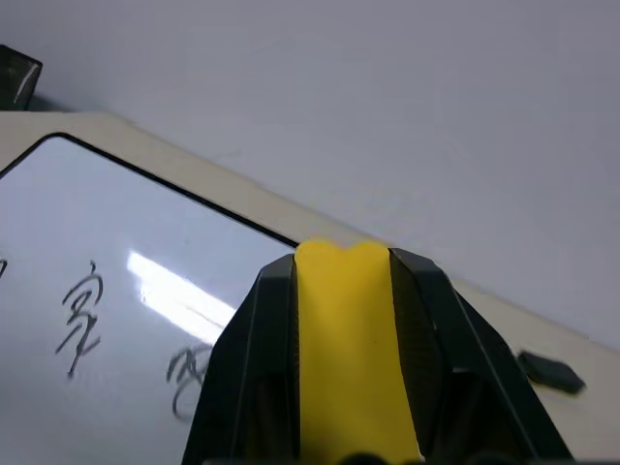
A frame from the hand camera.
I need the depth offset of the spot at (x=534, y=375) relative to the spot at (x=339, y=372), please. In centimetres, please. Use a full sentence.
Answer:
The spot at (x=534, y=375) is more remote from the camera than the spot at (x=339, y=372) by 35.4 cm.
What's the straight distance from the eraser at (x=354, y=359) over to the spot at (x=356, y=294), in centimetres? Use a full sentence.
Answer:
Going straight from the eraser at (x=354, y=359) to the spot at (x=356, y=294) covers 1.6 cm.
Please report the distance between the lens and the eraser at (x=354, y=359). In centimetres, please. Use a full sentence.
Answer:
The eraser at (x=354, y=359) sits 9.2 cm from the camera.
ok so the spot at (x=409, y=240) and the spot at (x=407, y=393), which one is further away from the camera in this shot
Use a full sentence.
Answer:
Between the spot at (x=409, y=240) and the spot at (x=407, y=393), the more distant from the lens is the spot at (x=409, y=240).
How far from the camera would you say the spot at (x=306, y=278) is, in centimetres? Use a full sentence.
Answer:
The image puts the spot at (x=306, y=278) at a depth of 9.8 cm.
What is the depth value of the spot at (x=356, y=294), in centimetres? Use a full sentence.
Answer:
The spot at (x=356, y=294) is at a depth of 9.7 cm.
